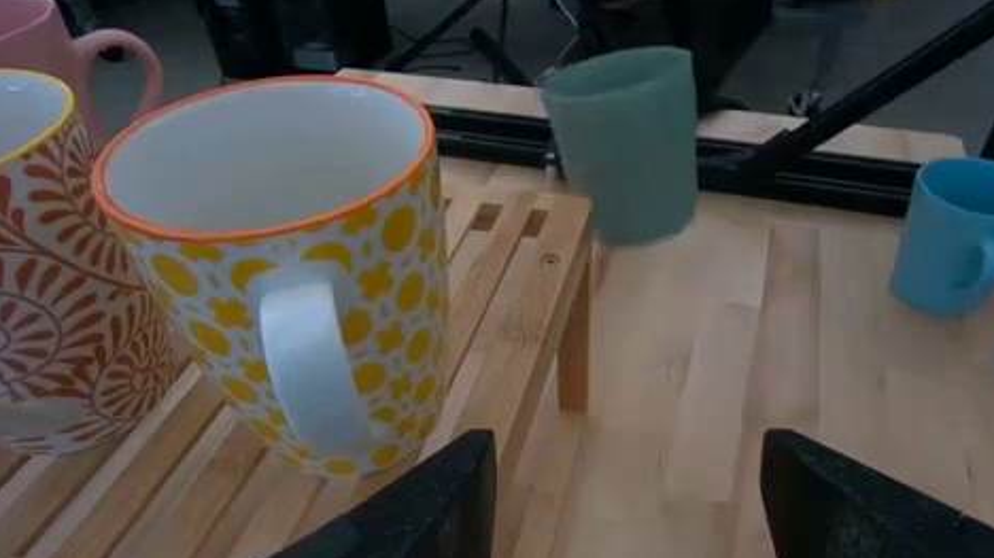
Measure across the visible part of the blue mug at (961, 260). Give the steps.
Actual size ~ 12.0 cm
Opposite edges: (948, 314), (987, 162)
Apparent size = sqrt((987 - 948)**2 + (314 - 162)**2) = 157 px
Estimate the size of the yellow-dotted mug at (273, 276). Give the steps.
Actual size ~ 11.4 cm
Opposite edges: (258, 82), (287, 454)
Apparent size = sqrt((287 - 258)**2 + (454 - 82)**2) = 373 px
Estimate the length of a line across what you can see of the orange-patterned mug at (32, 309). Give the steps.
Actual size ~ 12.3 cm
Opposite edges: (32, 73), (32, 450)
Apparent size = 450 - 73 = 377 px
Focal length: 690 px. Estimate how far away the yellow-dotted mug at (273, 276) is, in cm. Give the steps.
Distance = focal length * actual size / apparent size = 690 * 11.4 / 373 = 21.1 cm
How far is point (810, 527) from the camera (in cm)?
8.9
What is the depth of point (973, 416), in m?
0.472
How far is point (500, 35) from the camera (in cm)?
299.6
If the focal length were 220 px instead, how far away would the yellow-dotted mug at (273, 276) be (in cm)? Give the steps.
Distance = focal length * actual size / apparent size = 220 * 11.4 / 373 = 6.7 cm
